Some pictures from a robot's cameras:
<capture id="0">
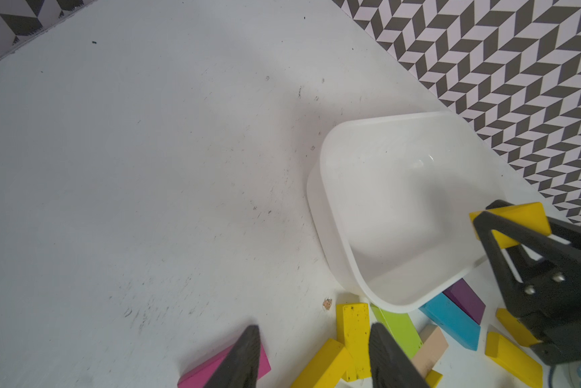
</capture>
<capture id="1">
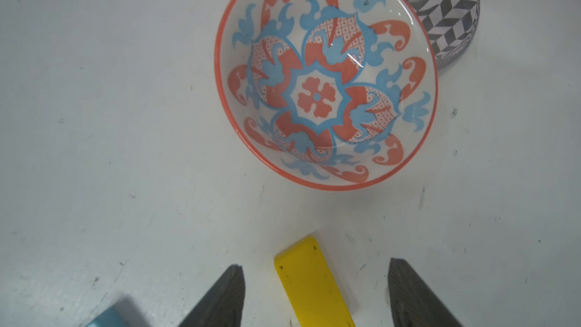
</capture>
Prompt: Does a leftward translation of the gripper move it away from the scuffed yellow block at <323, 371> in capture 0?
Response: Yep.

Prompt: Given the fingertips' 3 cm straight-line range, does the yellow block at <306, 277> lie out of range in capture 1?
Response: Yep.

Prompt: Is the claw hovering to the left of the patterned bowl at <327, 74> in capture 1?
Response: Yep.

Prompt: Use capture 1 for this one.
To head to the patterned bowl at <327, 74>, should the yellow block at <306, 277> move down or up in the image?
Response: up

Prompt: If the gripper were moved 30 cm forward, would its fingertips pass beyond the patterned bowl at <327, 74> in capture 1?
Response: Yep.

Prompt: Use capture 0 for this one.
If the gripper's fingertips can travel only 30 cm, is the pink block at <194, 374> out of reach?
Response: Nope.

